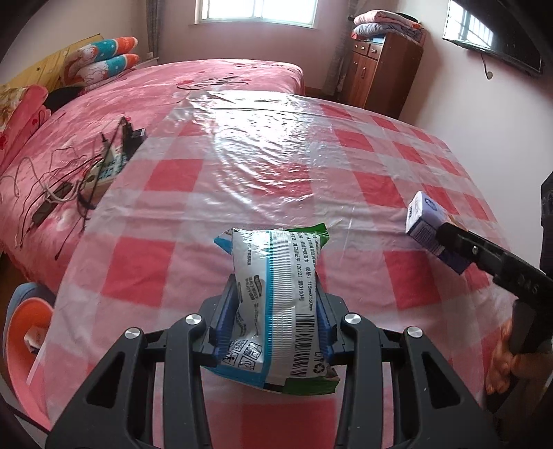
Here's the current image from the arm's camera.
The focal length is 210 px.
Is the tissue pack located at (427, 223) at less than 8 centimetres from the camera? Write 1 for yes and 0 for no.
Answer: 0
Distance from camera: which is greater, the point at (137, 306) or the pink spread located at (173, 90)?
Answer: the pink spread located at (173, 90)
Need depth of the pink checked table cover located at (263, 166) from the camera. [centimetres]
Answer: 22.2 centimetres
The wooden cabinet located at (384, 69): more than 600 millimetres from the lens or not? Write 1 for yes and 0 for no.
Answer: 1
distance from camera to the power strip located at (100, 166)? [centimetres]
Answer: 31.2 centimetres
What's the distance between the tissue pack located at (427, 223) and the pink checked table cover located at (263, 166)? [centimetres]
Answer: 17.0 centimetres
